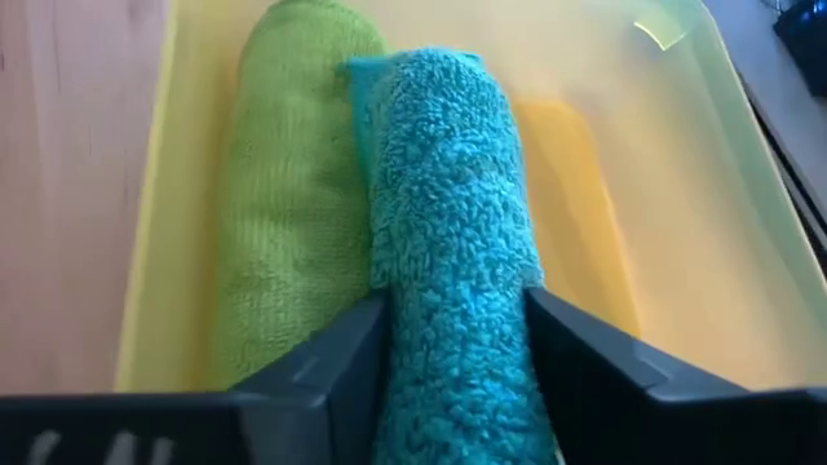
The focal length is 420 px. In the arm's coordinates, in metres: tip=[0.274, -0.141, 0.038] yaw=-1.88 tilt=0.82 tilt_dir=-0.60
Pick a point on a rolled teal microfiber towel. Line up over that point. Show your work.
Rolled teal microfiber towel: pixel (446, 220)
Where the gripper would land: (457, 305)
Error right in the image ≈ -0.010 m
Error up in the image ≈ 0.015 m
Image right, in the arm's axes = (cos(yaw), sin(yaw)) = (cos(-1.88), sin(-1.88)) = (-0.304, -0.953)
Image up, in the arm's axes = (-sin(yaw), cos(yaw)) = (0.953, -0.304)
Move = error right · image right + error up · image up = -0.010 · (-0.304, -0.953) + 0.015 · (0.953, -0.304) = (0.017, 0.005) m
Goal = tip + move = (0.274, -0.141) + (0.017, 0.005) = (0.291, -0.136) m
Distance to move = √(0.017² + 0.005²) = 0.018 m
Lined up before the move (within 0.02 m)? 0.018 < 0.02, so yes
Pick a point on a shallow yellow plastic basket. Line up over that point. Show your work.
Shallow yellow plastic basket: pixel (698, 194)
Where the gripper would land: (457, 305)
Error right in the image ≈ 0.169 m
Error up in the image ≈ 0.088 m
Image right, in the arm's axes = (cos(yaw), sin(yaw)) = (cos(-1.88), sin(-1.88)) = (-0.304, -0.953)
Image up, in the arm's axes = (-sin(yaw), cos(yaw)) = (0.953, -0.304)
Move = error right · image right + error up · image up = 0.169 · (-0.304, -0.953) + 0.088 · (0.953, -0.304) = (0.032, -0.188) m
Goal = tip + move = (0.274, -0.141) + (0.032, -0.188) = (0.306, -0.329) m
Distance to move = √(0.032² + (-0.188)²) = 0.191 m
Lined up before the move (within 0.02 m)? 0.191 ≥ 0.02, so no
